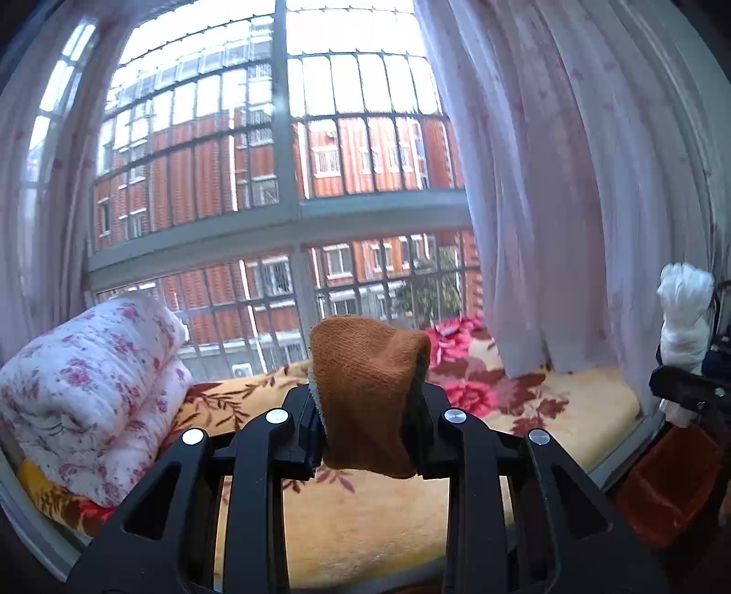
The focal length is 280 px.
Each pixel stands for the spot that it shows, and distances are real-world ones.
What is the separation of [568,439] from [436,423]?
52.2 centimetres

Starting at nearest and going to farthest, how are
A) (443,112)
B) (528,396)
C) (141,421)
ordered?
(141,421) < (528,396) < (443,112)

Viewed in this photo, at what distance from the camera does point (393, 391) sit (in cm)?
6.1

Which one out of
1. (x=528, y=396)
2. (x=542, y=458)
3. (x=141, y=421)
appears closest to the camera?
(x=542, y=458)

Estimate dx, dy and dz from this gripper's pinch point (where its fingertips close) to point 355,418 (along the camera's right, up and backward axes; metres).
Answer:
(-0.003, 0.004, 0.064)

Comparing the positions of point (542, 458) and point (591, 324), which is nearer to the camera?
point (542, 458)

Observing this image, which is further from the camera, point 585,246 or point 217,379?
point 217,379

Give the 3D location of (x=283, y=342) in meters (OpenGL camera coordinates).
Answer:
(-0.307, -0.165, -0.986)

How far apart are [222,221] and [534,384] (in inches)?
38.01

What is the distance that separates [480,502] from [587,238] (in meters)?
0.858

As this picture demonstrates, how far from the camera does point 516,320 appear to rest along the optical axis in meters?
0.723

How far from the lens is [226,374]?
3.153 ft

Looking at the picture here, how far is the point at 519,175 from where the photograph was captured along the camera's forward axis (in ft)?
2.355

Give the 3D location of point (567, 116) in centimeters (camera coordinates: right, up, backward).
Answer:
(61.0, 55.4, -56.2)

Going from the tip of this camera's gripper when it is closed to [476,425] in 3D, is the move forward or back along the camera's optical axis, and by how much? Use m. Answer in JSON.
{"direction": "back", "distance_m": 0.064}

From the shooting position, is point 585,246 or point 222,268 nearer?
point 585,246

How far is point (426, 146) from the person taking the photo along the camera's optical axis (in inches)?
37.63

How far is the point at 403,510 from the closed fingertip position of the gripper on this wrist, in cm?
34.8

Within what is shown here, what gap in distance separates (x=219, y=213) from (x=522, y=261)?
0.993m

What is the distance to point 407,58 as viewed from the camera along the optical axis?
851 millimetres

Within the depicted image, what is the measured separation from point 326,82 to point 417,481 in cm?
122.4

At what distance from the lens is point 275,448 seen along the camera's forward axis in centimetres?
6.5

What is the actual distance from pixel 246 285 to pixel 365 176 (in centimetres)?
57.3

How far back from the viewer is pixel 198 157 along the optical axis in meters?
0.799

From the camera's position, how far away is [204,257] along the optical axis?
741mm

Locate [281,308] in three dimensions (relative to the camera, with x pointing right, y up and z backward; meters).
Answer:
(-0.308, -0.039, -0.966)

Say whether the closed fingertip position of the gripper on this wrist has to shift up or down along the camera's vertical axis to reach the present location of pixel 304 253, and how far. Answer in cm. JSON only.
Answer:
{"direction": "up", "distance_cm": 16.7}
